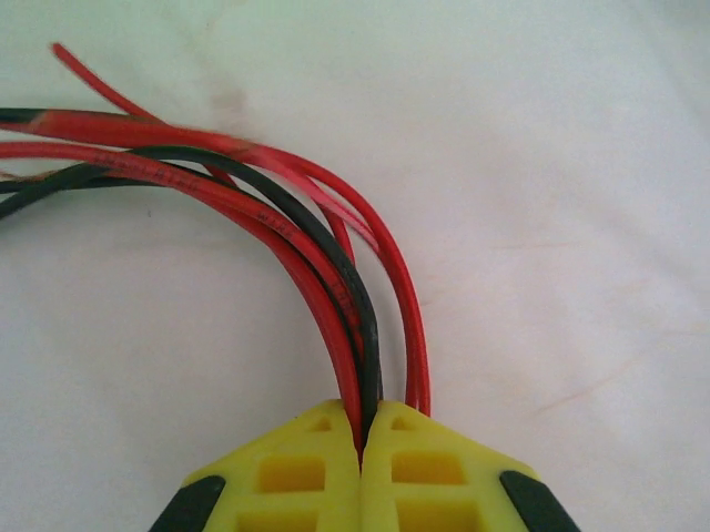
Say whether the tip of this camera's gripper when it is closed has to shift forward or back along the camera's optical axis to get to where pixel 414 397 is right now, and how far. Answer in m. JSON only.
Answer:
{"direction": "forward", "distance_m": 0.021}

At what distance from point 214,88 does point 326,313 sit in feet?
0.253

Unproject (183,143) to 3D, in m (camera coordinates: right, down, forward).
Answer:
(-0.044, -0.031, 0.110)

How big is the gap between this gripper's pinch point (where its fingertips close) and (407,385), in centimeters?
2.6

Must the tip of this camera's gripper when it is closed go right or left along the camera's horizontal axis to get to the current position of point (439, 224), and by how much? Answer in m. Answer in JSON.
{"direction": "right", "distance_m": 0.023}

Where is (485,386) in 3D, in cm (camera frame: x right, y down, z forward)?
(3.6, 3.4, 12.2)

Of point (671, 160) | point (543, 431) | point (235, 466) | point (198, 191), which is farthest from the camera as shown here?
point (671, 160)

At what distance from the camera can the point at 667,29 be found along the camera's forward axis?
0.499 feet

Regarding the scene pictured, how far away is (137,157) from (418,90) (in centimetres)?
8.4

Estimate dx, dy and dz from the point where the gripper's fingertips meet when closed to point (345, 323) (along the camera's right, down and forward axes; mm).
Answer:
(-4, -22, 4)

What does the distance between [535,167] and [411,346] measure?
0.070 m

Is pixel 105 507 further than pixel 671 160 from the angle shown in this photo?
No

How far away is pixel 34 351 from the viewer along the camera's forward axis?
109mm

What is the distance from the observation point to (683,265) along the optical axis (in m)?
0.137

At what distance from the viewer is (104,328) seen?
11.2cm

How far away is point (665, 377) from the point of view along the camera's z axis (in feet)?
0.427

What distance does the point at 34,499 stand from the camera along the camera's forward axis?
0.339ft

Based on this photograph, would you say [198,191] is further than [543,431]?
No

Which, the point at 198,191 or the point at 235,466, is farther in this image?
the point at 198,191

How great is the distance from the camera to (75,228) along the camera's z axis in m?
0.115

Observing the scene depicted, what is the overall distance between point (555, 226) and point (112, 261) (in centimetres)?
12.8

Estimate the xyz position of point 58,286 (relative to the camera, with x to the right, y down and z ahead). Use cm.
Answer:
(-7.7, 0.5, 11.2)

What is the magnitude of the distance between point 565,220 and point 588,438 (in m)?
0.065

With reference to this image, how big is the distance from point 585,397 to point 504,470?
77mm

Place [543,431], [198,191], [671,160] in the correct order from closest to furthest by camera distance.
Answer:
1. [198,191]
2. [543,431]
3. [671,160]

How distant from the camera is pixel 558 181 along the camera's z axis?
137 mm

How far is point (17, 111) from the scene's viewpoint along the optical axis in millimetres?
116
